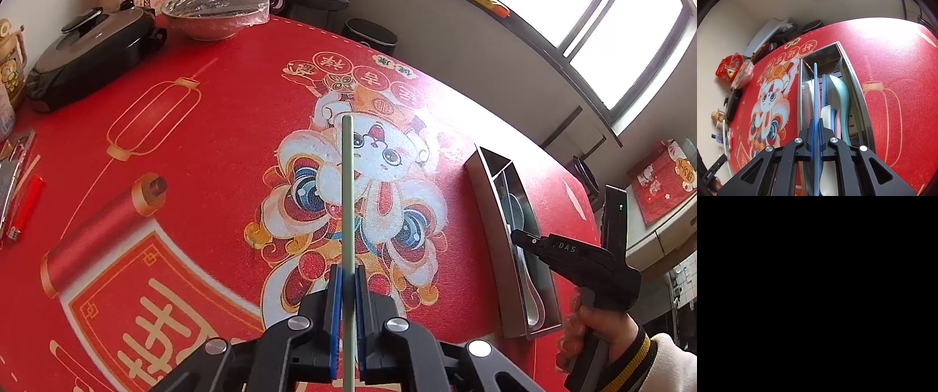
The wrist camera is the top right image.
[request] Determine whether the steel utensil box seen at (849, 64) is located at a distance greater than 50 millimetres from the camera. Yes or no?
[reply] Yes.
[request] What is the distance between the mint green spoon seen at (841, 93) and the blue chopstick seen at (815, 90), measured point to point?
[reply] 43 millimetres.
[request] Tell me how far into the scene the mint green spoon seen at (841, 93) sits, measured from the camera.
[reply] 124 millimetres.
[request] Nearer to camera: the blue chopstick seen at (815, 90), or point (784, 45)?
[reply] The blue chopstick seen at (815, 90).
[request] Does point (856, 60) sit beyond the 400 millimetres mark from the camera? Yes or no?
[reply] No.
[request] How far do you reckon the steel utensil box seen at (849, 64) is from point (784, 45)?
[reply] 425 millimetres.
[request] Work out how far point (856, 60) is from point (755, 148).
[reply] 359 millimetres.
